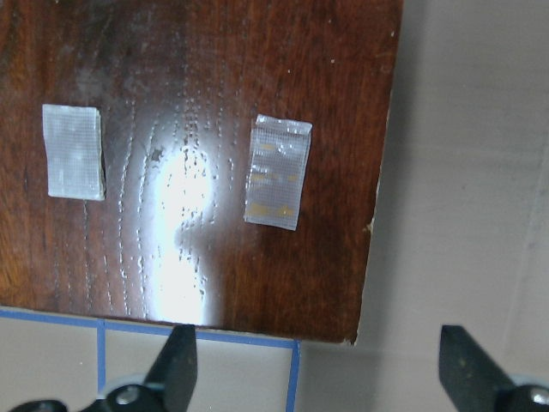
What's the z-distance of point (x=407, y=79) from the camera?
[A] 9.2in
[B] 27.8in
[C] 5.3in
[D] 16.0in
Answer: D
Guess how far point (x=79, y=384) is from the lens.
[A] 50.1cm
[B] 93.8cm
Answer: A
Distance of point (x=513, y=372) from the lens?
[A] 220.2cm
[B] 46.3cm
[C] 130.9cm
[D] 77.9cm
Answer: B
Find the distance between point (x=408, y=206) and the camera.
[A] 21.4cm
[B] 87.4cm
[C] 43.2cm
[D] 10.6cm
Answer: C
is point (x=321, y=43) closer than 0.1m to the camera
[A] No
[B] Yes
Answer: A
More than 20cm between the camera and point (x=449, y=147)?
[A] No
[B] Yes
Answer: B
